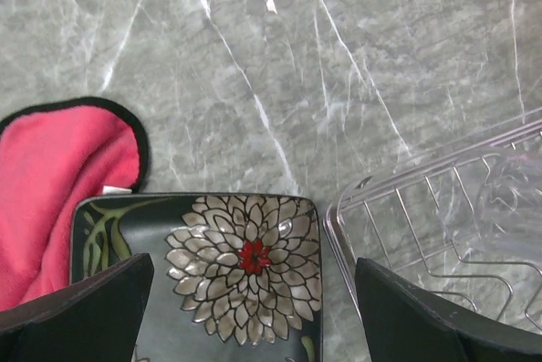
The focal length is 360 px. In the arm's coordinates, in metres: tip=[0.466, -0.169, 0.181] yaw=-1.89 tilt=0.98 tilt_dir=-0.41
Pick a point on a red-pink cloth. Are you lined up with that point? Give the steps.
Red-pink cloth: at (60, 151)
Where the gripper would land if it went straight down: (237, 260)
Error right in the image ≈ -0.136 m
Error up in the image ≈ 0.080 m
Image right, in the arm's axes = (cos(yaw), sin(yaw)) = (cos(-1.89), sin(-1.89)) = (-0.314, -0.949)
Image up, in the arm's axes = (-sin(yaw), cos(yaw)) = (0.949, -0.314)
Move = error right × image right + error up × image up = -0.136 × (-0.314, -0.949) + 0.080 × (0.949, -0.314) = (0.119, 0.104) m
New position = tip + move = (0.466, -0.169) + (0.119, 0.104) = (0.585, -0.065) m
Length of the move = √(0.119² + 0.104²) = 0.158 m
Lined up (within 0.02 m)? 0.158 ≥ 0.02, so no
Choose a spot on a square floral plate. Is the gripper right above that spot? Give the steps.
Square floral plate: at (226, 360)
Where the gripper would land if it went straight down: (237, 260)
Error right in the image ≈ -0.007 m
Error up in the image ≈ -0.083 m
Image right, in the arm's axes = (cos(yaw), sin(yaw)) = (cos(-1.89), sin(-1.89)) = (-0.314, -0.949)
Image up, in the arm's axes = (-sin(yaw), cos(yaw)) = (0.949, -0.314)
Move = error right × image right + error up × image up = -0.007 × (-0.314, -0.949) + (-0.083) × (0.949, -0.314) = (-0.077, 0.033) m
New position = tip + move = (0.466, -0.169) + (-0.077, 0.033) = (0.389, -0.136) m
Length of the move = √((-0.077)² + 0.033²) = 0.084 m
Lined up (within 0.02 m)? 0.084 ≥ 0.02, so no
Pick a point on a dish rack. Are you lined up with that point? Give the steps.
Dish rack: at (384, 219)
Where the gripper would land if it went straight down: (237, 260)
Error right in the image ≈ 0.133 m
Error up in the image ≈ 0.038 m
Image right, in the arm's axes = (cos(yaw), sin(yaw)) = (cos(-1.89), sin(-1.89)) = (-0.314, -0.949)
Image up, in the arm's axes = (-sin(yaw), cos(yaw)) = (0.949, -0.314)
Move = error right × image right + error up × image up = 0.133 × (-0.314, -0.949) + 0.038 × (0.949, -0.314) = (-0.006, -0.138) m
New position = tip + move = (0.466, -0.169) + (-0.006, -0.138) = (0.460, -0.307) m
Length of the move = √((-0.006)² + (-0.138)²) = 0.138 m
Lined up (within 0.02 m)? 0.138 ≥ 0.02, so no
